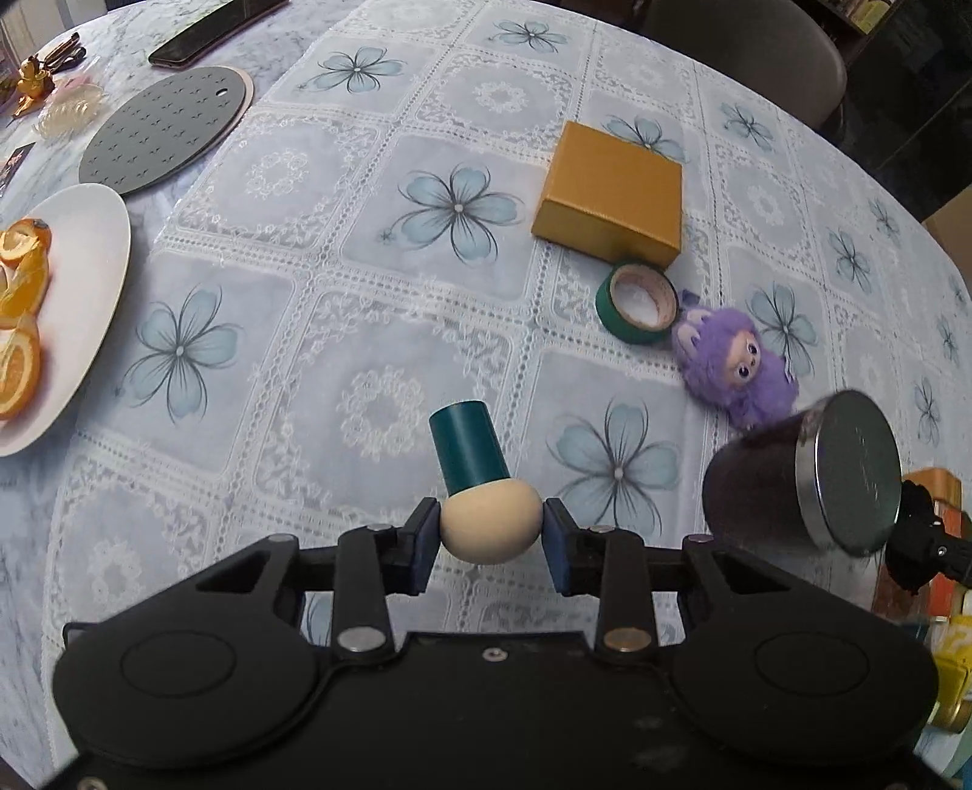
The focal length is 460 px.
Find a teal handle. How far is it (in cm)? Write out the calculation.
Pixel: (467, 445)
Endpoints: (454, 403), (479, 484)
Size in the image = sqrt((479 - 454)**2 + (484 - 403)**2) = 85 px
True size ~ 3.0 cm
Depth = focal length * true size / size in the image = 460 * 3.0 / 85 = 16.2 cm
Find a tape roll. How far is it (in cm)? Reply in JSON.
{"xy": [619, 322], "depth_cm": 24.4}
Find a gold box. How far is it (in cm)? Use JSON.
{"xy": [612, 195], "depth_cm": 23.9}
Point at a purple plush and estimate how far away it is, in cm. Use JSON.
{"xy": [727, 369], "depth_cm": 22.5}
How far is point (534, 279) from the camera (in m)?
0.254
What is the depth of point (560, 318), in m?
0.250
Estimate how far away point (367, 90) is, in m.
0.280
